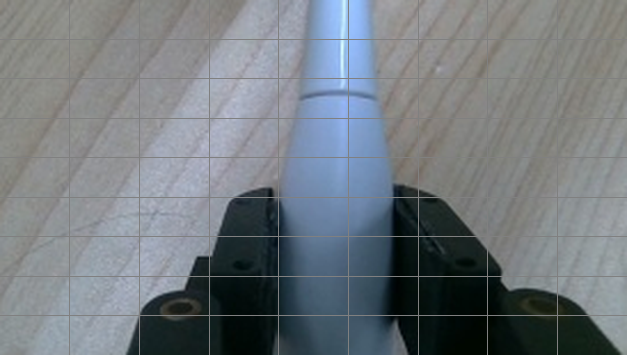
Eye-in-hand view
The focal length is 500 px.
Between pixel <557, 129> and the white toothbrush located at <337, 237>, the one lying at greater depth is pixel <557, 129>.
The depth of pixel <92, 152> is 109 mm.
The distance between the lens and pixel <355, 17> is 92 mm.
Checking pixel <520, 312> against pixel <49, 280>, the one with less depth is pixel <520, 312>.
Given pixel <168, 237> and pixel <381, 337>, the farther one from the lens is pixel <168, 237>.
